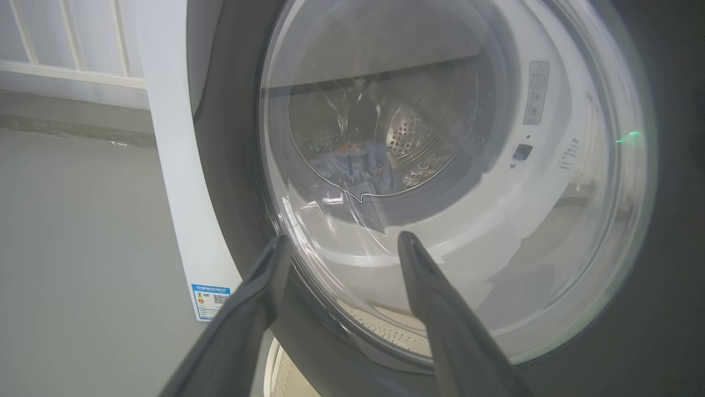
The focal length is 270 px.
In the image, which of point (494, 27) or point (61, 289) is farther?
point (61, 289)

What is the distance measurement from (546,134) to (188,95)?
45.5cm

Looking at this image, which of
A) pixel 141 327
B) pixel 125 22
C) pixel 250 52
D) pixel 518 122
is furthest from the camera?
pixel 125 22

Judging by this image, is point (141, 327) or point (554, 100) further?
point (141, 327)

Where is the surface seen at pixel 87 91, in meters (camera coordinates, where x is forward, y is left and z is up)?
(0.955, 0.986, 0.376)

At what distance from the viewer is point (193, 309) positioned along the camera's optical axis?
0.551 meters

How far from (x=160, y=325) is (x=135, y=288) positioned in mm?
118

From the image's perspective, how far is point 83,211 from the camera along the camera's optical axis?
2.332 ft

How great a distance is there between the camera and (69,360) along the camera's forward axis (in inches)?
16.91

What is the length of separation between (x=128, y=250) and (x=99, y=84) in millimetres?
720

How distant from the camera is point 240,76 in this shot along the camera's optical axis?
265mm

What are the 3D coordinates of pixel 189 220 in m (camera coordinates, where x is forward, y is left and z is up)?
(0.390, 0.237, -0.041)

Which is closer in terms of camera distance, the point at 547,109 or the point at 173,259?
the point at 547,109

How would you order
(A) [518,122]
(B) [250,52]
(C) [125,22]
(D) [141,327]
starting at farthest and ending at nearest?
(C) [125,22], (D) [141,327], (A) [518,122], (B) [250,52]

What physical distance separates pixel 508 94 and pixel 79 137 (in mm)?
1337

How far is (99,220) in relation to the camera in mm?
701

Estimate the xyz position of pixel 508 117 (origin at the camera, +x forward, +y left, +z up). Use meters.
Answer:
(0.349, -0.204, 0.098)

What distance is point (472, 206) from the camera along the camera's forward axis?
414 millimetres

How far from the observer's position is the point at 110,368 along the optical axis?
0.435 m

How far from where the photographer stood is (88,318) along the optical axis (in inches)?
19.45

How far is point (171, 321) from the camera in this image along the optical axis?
52.3 centimetres

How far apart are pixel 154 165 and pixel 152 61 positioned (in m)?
0.807

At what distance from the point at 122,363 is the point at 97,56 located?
0.969m
